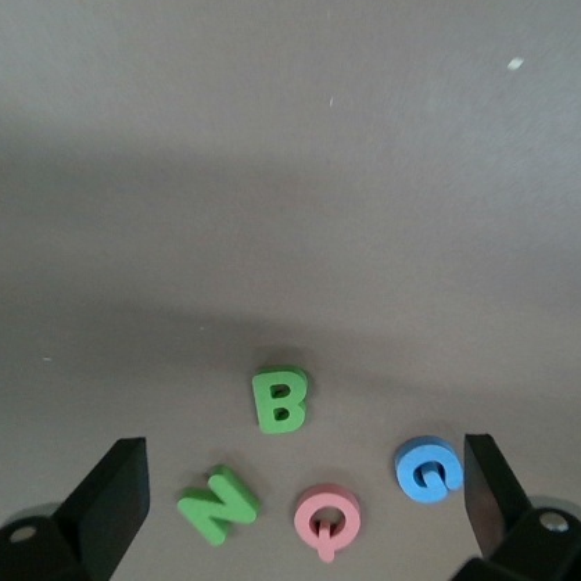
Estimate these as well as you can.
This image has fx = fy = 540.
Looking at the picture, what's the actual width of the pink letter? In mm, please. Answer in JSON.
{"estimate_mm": 34}
